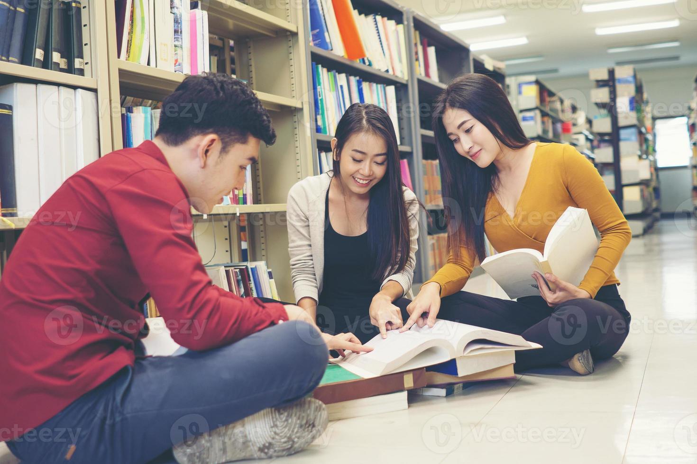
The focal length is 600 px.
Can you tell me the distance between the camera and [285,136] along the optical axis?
7.79 ft

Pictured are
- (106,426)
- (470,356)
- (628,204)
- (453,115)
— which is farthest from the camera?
(628,204)

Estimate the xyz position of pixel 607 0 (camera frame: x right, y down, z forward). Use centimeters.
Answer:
(305, -273, 703)

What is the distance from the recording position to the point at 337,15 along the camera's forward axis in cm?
261

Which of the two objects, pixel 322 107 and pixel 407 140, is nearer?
pixel 322 107

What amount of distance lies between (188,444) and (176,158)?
1.62 ft

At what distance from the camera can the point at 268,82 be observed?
240 centimetres

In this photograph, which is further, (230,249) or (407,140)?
(407,140)

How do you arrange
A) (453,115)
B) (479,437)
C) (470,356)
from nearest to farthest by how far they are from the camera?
1. (479,437)
2. (470,356)
3. (453,115)

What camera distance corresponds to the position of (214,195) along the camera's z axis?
1.07 m

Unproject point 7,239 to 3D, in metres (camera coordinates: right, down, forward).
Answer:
(-0.87, 0.02, 1.52)

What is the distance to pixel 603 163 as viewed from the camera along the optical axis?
308 inches

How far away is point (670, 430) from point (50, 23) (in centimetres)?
163

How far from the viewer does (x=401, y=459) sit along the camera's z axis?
3.35 ft

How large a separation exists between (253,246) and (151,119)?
829 mm

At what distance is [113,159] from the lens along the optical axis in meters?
0.98

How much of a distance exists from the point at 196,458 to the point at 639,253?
500 centimetres

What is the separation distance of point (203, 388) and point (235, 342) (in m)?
0.09

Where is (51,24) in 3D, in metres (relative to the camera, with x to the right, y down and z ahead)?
(-0.73, -0.51, 1.46)

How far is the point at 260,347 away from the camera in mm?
996

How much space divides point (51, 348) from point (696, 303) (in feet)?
8.32

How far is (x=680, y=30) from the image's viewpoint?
856 cm
